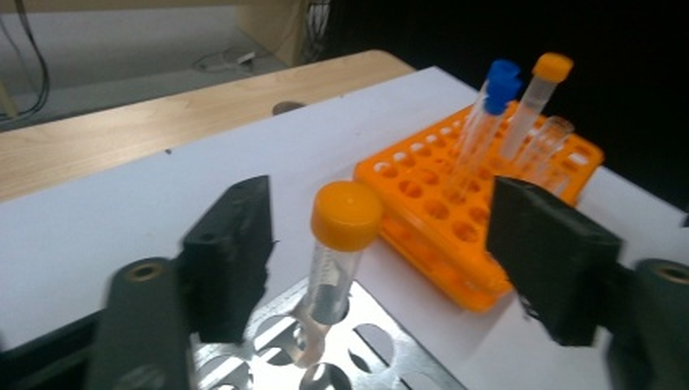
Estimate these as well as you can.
**Could you estimate how much farther the spot at pixel (x=460, y=306) is from the camera than the metal rack at (x=382, y=359)? Use cm. Just the number.**
11.1

**Could you estimate how much farther the spot at pixel (x=366, y=143) is from the camera than the spot at pixel (x=558, y=187)? Use cm. Just the number.**
6.7

**Could you estimate how much farther the spot at pixel (x=18, y=213) is from the camera than the spot at pixel (x=33, y=319)? Use cm. Just the number.**
3.9

**Could you estimate how much farther the spot at pixel (x=641, y=90) is from the camera than the spot at pixel (x=429, y=164)? Use cm. Just the number.**
55.3

**how far is the spot at pixel (x=18, y=213) from the metal rack at (x=382, y=359) in real life
Use cm. Just the number.**
23.7

**how far between the spot at pixel (x=558, y=187) and the spot at pixel (x=366, y=143)
Use cm. Just the number.**
17.0

